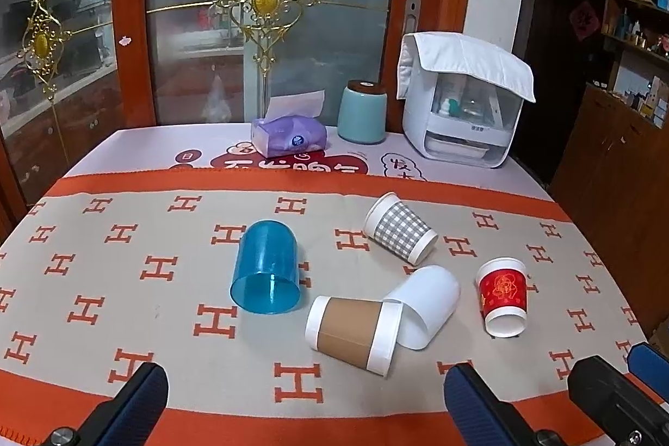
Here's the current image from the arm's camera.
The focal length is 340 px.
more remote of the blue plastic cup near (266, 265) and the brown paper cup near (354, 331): blue plastic cup
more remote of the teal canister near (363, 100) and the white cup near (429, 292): teal canister
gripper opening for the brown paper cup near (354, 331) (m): 0.06
